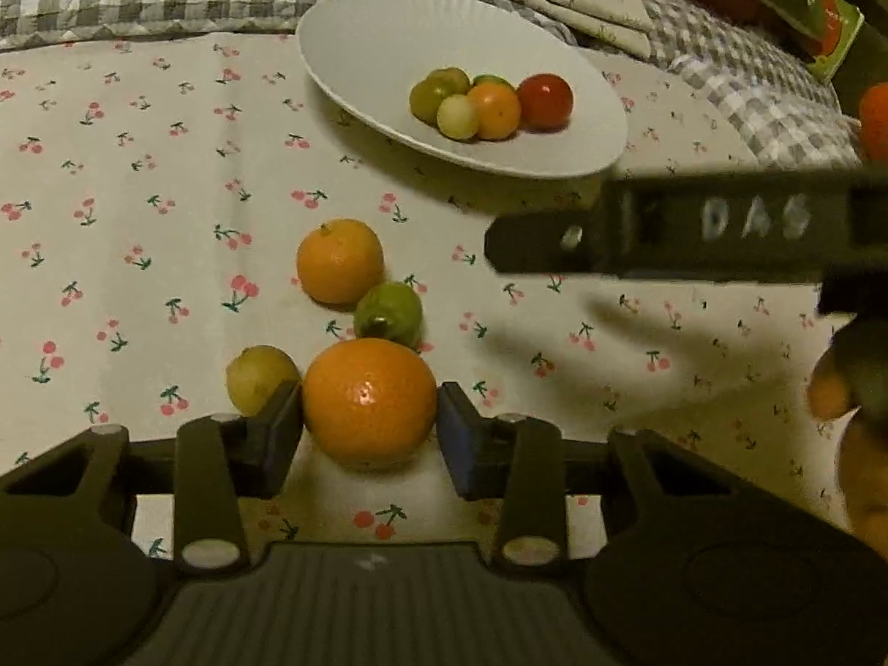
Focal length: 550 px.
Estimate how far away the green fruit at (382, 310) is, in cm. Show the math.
Real size ≈ 2.6 cm
Edge pixels: (357, 304), (422, 320)
Size in pixels = sqrt((422 - 357)^2 + (320 - 304)^2) = 67 px
Distance = focal length * real size / size in pixels = 550 * 2.6 / 67 = 21.3 cm
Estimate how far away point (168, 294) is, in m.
0.215
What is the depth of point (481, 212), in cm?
28.5
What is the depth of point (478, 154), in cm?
28.5
